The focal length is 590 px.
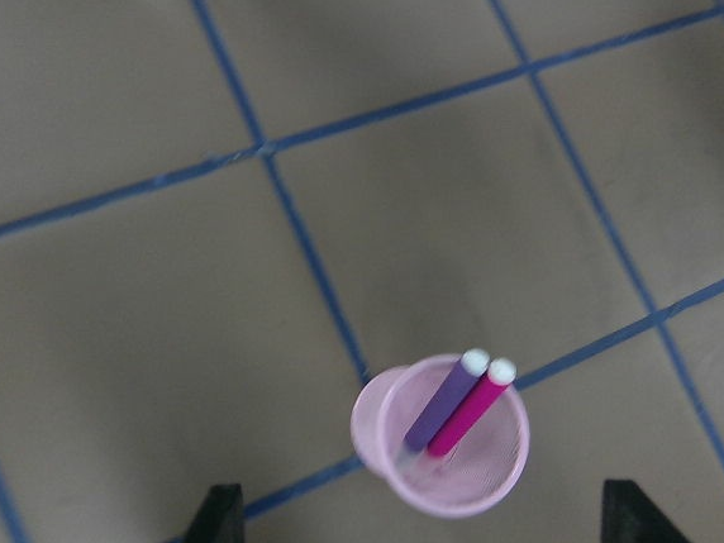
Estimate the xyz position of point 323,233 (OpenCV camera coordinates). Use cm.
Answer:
(-2.9, -2.8, 43.9)

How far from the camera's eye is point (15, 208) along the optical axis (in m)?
0.40

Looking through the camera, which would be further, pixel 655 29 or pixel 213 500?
pixel 655 29

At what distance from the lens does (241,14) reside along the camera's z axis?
0.46 m

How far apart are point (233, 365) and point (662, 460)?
0.34 meters

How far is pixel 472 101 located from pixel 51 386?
0.38 metres

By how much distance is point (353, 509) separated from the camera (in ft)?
1.33

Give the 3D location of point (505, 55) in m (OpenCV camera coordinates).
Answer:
(0.123, -0.185, 0.503)

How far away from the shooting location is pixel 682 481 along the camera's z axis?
1.501 feet

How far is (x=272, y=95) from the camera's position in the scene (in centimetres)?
45.3

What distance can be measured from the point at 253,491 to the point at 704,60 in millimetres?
547

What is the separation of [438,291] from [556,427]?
138 mm

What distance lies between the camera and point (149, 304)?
405 millimetres

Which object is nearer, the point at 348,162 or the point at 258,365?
the point at 258,365

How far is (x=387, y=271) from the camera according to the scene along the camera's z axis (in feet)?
1.45

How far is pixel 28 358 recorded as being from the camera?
0.38m

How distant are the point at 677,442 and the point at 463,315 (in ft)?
0.67

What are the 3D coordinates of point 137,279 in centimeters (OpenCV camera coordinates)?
(-15.4, 0.5, 40.6)

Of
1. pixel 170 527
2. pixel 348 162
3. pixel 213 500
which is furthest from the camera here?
pixel 348 162

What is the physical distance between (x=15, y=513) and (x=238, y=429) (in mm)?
143

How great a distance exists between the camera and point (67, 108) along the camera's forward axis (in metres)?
0.42

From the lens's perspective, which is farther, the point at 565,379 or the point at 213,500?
the point at 565,379

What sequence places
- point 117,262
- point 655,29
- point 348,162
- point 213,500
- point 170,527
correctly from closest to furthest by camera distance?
point 213,500 < point 170,527 < point 117,262 < point 348,162 < point 655,29
